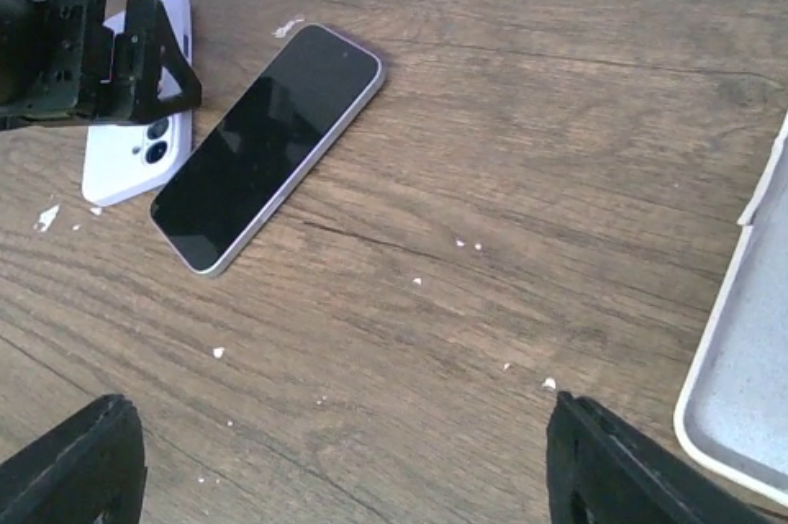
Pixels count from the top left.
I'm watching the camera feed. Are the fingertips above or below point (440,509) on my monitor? above
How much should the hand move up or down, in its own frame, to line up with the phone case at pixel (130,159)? 66 millimetres down
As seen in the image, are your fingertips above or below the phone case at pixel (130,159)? below
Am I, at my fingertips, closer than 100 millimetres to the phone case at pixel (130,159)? no
